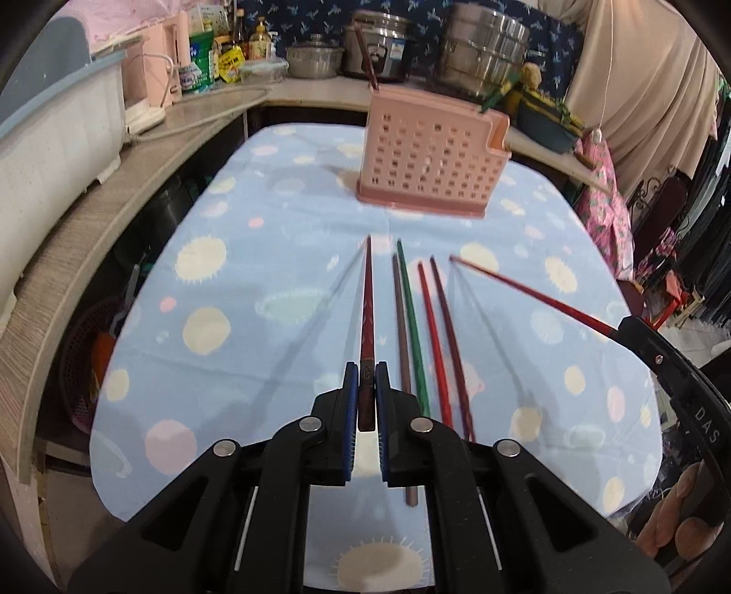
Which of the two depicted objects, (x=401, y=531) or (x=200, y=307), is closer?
(x=401, y=531)

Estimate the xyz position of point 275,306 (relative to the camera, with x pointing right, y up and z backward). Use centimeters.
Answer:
(-8.3, -0.9, -24.7)

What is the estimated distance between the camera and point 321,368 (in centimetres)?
22.0

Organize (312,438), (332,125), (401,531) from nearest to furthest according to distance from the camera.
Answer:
(312,438) < (401,531) < (332,125)

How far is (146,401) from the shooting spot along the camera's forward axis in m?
0.17

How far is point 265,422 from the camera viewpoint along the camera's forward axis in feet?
0.61

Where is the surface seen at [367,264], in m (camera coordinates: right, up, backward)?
(0.000, 0.032, -0.283)

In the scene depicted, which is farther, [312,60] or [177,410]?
[312,60]

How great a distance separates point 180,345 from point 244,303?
0.07m

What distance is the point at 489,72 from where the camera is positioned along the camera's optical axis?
57.7cm

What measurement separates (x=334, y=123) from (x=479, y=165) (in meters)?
0.45

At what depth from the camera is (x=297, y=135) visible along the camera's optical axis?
18.48 inches

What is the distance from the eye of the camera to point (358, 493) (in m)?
0.17

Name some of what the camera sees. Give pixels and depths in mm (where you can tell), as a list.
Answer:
- dark red chopstick (366, 311)
- tablecloth (238, 283): 255 mm
- pink holder (429, 160): 304 mm

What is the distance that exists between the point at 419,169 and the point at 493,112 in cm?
14.6

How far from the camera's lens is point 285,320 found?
240mm

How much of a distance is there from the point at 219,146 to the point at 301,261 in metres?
0.50

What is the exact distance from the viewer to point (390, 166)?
311mm
